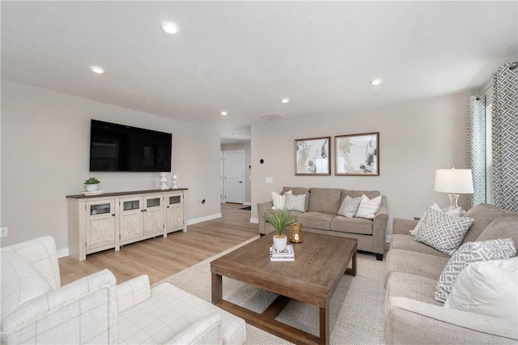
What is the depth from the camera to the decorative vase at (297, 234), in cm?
246.9
